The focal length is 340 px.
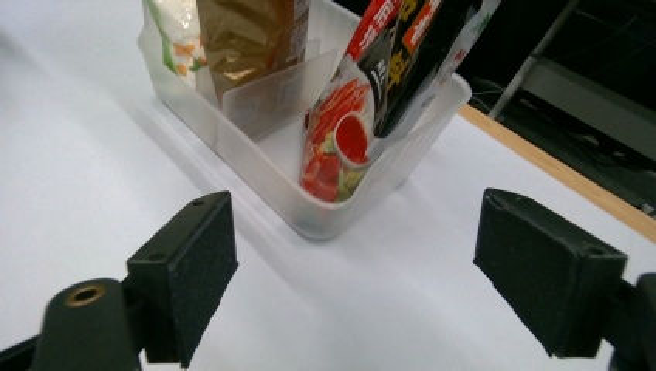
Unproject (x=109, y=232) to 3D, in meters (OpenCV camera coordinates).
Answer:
(-0.137, 0.030, 0.209)

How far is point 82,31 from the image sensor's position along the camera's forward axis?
0.343 m

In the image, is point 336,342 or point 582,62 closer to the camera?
point 336,342

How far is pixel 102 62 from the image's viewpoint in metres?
0.318

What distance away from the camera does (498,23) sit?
1.753 meters

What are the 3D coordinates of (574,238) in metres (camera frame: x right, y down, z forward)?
(0.052, 0.011, 0.070)

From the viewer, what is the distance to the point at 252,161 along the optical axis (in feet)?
0.724

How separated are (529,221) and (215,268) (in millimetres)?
77

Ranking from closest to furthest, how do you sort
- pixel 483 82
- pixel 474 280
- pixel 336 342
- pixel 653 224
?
pixel 336 342
pixel 474 280
pixel 653 224
pixel 483 82

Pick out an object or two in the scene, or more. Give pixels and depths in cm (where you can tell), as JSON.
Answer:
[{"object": "clear bin", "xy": [364, 204]}, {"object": "red-black packet", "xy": [403, 53], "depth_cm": 15.0}]

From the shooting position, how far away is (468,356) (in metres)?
0.204

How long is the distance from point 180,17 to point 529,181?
34.7cm

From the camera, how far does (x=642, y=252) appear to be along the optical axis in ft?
0.983

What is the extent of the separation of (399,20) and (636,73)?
1.743 m

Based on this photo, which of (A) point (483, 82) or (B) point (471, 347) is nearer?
(B) point (471, 347)

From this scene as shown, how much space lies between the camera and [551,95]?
144.1 centimetres

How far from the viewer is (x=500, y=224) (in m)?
0.088

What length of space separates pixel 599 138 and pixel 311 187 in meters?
2.095
